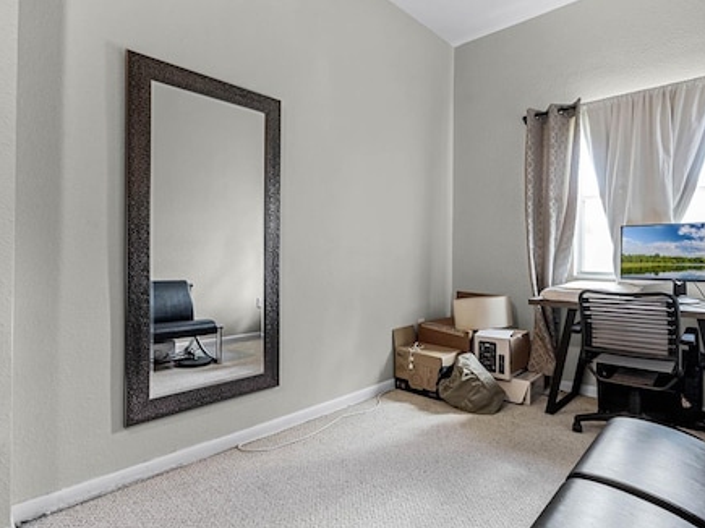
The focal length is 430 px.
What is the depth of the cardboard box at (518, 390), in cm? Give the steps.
Opposite edges: (498, 383), (544, 383)
True span ≈ 31.7 cm
Span in the image = 544 − 498 = 46 px
Depth = focal length × true span / span in the image = 430 × 31.7 / 46 = 296.3 cm
